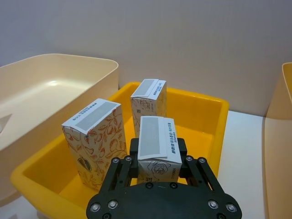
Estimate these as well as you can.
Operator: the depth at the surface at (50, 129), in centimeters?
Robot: That's 23.9 cm.
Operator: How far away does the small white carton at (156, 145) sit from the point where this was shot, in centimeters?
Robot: The small white carton at (156, 145) sits about 15.2 cm away.
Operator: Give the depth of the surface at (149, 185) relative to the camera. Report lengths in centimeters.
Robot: Roughly 12.1 cm from the viewpoint.
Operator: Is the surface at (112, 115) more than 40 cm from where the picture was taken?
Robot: no
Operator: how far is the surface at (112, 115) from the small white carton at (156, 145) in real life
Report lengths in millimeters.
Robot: approx 71 mm
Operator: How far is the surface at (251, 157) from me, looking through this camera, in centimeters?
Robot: Somewhere near 27.7 cm.
